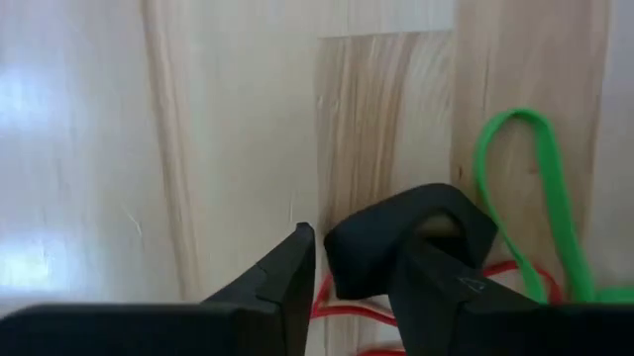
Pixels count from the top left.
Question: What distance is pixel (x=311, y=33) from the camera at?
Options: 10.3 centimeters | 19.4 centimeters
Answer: 10.3 centimeters

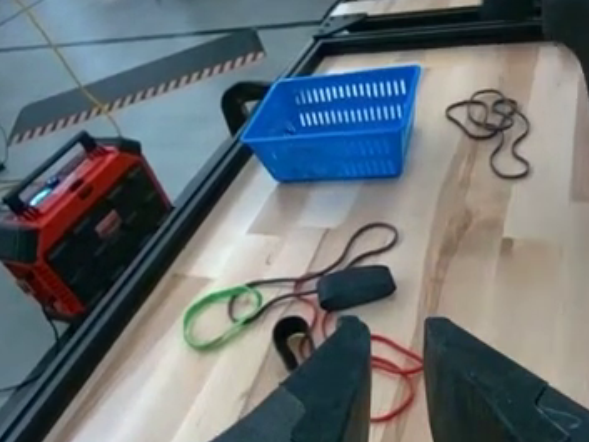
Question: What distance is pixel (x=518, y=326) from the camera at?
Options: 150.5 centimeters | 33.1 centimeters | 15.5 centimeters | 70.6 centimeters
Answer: 33.1 centimeters

